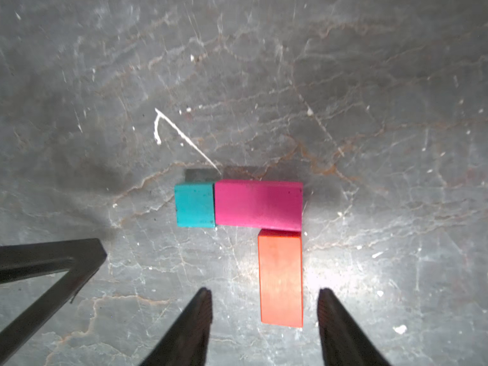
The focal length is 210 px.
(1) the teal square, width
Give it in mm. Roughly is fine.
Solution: 29 mm
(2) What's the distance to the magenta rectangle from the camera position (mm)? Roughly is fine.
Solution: 143 mm
